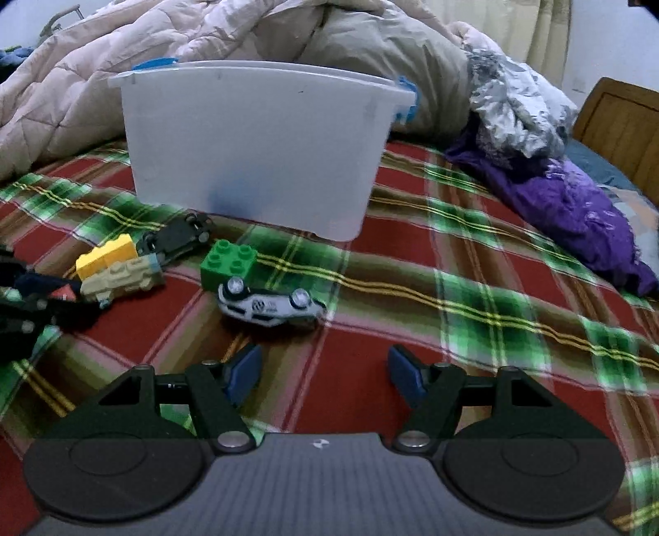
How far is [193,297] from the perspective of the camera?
0.603 feet

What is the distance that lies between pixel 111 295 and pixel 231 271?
0.277 feet

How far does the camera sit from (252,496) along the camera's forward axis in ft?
0.131

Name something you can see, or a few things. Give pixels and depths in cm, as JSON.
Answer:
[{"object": "green studded brick", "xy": [229, 264], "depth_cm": 18.8}, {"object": "overturned white toy car", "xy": [270, 307], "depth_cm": 16.0}]

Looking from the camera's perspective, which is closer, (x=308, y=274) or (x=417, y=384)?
(x=417, y=384)

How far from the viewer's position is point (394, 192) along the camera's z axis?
361mm

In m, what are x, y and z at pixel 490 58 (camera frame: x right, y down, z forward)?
(0.353, -0.467, 0.463)

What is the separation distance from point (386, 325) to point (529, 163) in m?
0.400

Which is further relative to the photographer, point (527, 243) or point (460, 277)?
point (527, 243)

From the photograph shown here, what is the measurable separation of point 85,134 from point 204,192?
38.5 cm

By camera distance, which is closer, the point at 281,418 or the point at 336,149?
the point at 281,418

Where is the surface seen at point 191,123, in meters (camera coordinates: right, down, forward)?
(-0.106, -0.121, 0.205)

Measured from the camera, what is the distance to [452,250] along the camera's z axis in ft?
0.887

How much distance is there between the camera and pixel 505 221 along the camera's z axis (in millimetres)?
351

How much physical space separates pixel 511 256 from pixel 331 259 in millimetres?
196

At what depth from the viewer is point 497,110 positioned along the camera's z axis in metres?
0.404

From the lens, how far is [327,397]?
5.68 inches

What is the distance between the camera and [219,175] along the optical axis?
23.9cm
